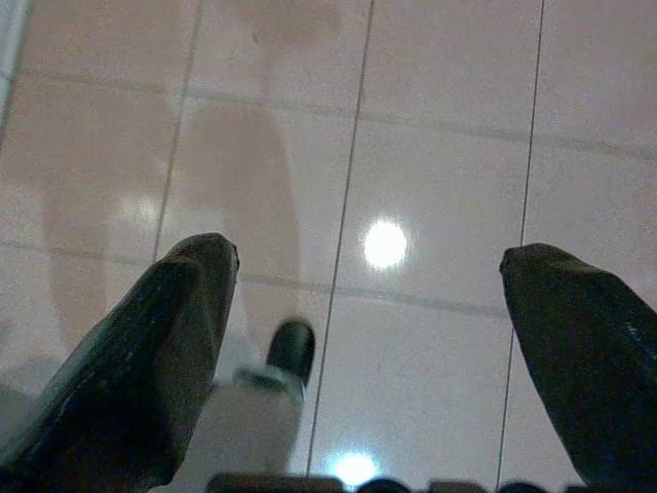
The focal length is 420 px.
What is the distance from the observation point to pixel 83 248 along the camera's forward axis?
650 mm

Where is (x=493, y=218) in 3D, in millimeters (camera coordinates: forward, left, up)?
(666, -262, 37)

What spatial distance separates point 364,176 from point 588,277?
0.608m

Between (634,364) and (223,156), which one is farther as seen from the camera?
(223,156)

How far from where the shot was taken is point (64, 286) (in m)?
0.647

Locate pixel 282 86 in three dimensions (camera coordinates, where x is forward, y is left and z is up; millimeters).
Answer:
(681, 74, 252)

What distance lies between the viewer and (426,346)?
0.643 m

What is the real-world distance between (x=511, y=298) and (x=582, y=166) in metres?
0.696

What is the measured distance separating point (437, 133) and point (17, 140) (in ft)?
2.206

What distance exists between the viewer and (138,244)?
65.2 centimetres

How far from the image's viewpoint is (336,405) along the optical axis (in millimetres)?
629

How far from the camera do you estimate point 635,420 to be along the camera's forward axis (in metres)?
0.067

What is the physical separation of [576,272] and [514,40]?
2.473ft

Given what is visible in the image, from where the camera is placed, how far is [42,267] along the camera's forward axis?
2.125 feet

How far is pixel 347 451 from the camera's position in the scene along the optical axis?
0.622 metres

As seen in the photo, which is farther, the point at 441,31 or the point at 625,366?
the point at 441,31

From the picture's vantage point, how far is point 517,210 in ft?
2.191

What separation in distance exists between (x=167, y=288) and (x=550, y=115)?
75.8 centimetres

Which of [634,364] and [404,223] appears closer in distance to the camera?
[634,364]

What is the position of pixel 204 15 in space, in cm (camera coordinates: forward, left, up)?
(69.0, 20.4, 37.3)

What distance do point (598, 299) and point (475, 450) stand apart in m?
0.660
